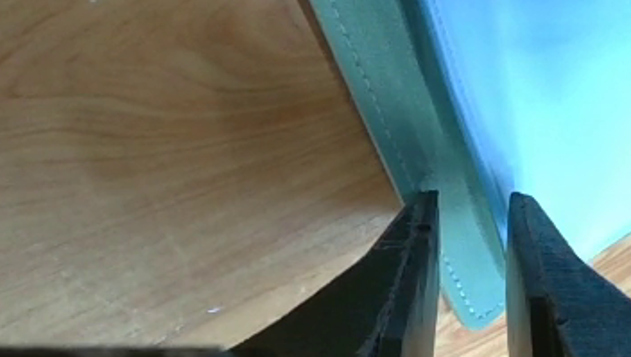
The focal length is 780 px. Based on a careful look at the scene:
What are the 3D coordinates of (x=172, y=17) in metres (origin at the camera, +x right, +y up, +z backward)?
(-0.019, 0.023, -0.114)

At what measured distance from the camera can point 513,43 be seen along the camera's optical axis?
5.10 inches

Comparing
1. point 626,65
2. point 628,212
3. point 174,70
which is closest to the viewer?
point 174,70

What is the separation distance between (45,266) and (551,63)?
0.089 metres

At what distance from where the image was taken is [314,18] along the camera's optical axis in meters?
0.122

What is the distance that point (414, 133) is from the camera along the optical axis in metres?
0.140

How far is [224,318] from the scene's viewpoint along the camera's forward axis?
150 millimetres

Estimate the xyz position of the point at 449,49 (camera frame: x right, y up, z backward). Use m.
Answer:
(0.022, 0.021, -0.126)

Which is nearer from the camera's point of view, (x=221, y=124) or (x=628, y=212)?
(x=221, y=124)

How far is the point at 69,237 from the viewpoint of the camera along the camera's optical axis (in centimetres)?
12.8

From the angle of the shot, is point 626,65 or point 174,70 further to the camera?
point 626,65

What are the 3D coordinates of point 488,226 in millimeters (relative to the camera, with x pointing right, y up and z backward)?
(35, -10, -156)

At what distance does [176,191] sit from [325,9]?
37mm

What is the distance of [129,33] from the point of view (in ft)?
0.372

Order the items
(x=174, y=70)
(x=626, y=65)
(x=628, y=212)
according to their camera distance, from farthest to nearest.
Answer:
(x=628, y=212) > (x=626, y=65) > (x=174, y=70)

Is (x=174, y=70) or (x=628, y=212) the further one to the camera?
(x=628, y=212)

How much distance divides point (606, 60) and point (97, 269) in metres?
0.096

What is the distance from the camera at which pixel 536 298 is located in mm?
91

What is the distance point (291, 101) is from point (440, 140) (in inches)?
1.19

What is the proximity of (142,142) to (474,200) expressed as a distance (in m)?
0.064

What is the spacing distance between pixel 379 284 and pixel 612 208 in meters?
0.086

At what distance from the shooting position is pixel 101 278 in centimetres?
13.5

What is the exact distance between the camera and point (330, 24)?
0.122m
